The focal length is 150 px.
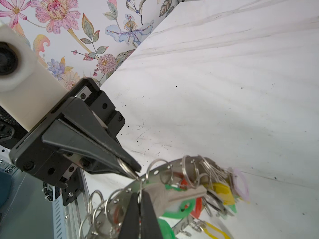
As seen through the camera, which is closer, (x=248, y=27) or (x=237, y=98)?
(x=237, y=98)

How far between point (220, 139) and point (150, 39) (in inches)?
20.57

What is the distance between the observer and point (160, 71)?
504 millimetres

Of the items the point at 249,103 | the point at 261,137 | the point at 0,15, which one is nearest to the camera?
the point at 261,137

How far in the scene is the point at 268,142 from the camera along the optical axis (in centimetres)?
27.6

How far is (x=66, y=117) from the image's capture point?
12.0 centimetres

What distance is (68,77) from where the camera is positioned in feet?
2.007

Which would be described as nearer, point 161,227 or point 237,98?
point 161,227

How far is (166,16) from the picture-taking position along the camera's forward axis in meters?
0.750

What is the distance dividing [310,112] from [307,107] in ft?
0.035

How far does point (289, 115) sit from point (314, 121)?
29mm

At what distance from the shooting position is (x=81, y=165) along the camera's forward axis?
141mm

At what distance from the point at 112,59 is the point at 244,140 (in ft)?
2.043

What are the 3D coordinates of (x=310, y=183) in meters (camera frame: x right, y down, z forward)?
(0.196, 0.080, 0.233)

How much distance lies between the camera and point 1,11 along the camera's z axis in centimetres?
41.1

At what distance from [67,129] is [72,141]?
0.040 ft

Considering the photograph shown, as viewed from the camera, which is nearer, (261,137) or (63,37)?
(261,137)

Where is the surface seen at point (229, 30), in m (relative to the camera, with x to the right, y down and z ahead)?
(0.193, -0.238, 0.457)

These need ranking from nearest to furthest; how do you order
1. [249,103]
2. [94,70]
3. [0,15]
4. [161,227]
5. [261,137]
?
[161,227], [261,137], [249,103], [0,15], [94,70]

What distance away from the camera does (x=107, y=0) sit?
573mm

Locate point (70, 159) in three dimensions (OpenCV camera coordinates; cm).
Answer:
(-8.4, 3.5, 13.2)

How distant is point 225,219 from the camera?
0.810 feet

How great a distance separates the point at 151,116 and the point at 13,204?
609mm
